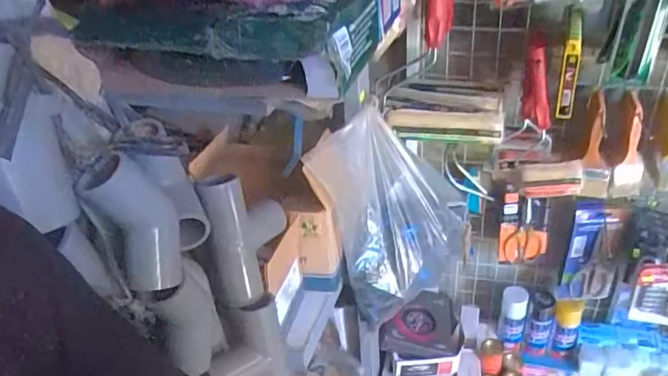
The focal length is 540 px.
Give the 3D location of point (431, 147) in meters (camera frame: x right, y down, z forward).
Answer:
(0.246, -0.101, 1.323)

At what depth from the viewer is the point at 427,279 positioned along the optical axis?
0.960 meters

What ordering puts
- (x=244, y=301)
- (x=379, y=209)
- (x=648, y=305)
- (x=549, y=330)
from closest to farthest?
(x=244, y=301) → (x=379, y=209) → (x=648, y=305) → (x=549, y=330)

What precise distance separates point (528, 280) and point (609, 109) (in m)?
0.535

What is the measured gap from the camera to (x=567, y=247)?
3.957 feet

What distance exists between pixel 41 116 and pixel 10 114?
24mm

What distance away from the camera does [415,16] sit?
1035mm

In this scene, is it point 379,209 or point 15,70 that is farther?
point 379,209

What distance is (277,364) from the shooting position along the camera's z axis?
1.449 feet

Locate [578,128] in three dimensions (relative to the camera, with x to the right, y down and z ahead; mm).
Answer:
(545, -132, 1152)

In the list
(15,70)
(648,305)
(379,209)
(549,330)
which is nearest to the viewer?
(15,70)

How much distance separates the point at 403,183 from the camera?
100.6 cm

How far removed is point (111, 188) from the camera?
1.050ft

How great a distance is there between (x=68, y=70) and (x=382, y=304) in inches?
28.84

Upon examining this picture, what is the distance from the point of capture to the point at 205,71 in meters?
0.550

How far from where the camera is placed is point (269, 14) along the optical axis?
1.738ft

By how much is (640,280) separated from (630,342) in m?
0.330

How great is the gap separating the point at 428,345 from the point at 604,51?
0.739 metres

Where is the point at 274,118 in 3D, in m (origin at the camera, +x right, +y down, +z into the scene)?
(-0.120, -0.143, 1.132)

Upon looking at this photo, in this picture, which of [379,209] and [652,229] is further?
[652,229]

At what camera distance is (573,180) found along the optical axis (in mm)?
958

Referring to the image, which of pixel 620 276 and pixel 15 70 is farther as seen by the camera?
pixel 620 276

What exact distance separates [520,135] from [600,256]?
0.375m
